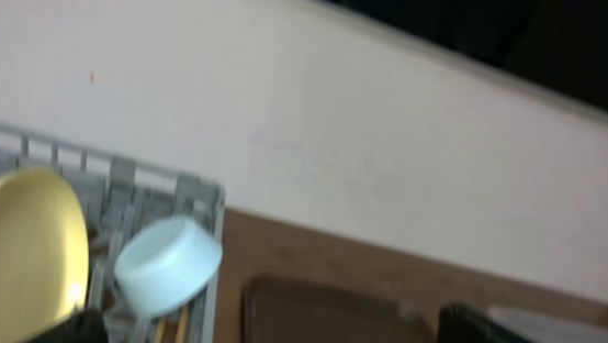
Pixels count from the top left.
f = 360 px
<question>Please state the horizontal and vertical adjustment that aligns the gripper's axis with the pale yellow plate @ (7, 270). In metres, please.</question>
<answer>0.196 metres to the left / 0.095 metres down.</answer>
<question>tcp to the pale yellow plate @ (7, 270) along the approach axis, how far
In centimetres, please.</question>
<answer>14.4 centimetres.</answer>
